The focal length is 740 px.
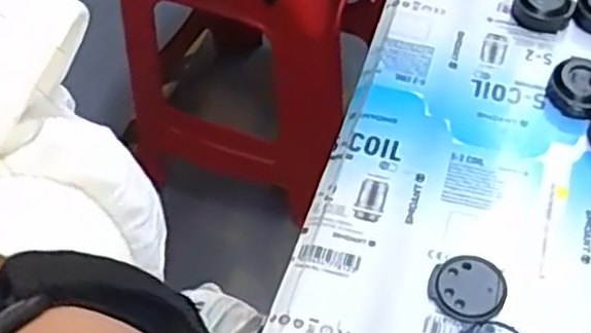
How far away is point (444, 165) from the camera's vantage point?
331 millimetres

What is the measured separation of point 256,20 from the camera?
0.90 meters

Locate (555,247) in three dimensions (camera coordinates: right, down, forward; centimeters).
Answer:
(11.1, 3.4, 30.3)

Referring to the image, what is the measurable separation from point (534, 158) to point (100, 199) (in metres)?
0.19

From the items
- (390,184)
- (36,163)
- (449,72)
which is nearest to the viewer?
(36,163)

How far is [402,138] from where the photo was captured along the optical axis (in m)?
0.34

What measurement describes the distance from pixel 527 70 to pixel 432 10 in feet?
0.21

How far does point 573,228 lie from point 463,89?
0.09 metres

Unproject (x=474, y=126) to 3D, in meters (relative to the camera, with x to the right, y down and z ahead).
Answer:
(0.085, -0.019, 0.345)

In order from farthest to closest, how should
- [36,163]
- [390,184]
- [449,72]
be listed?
1. [449,72]
2. [390,184]
3. [36,163]

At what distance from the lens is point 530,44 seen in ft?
1.24

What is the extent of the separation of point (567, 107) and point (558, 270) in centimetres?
8.8

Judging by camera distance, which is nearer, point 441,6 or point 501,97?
point 501,97

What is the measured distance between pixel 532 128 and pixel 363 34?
994 millimetres

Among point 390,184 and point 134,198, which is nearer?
point 134,198

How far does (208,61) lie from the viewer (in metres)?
1.42

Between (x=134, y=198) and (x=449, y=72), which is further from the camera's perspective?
(x=449, y=72)

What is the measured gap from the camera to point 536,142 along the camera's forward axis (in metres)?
0.34

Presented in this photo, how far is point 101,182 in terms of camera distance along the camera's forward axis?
239mm

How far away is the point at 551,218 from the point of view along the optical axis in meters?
0.31

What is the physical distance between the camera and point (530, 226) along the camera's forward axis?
30.8 cm

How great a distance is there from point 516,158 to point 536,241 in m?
0.04

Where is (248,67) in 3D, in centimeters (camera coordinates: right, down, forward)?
(-8.7, -18.8, 143.4)
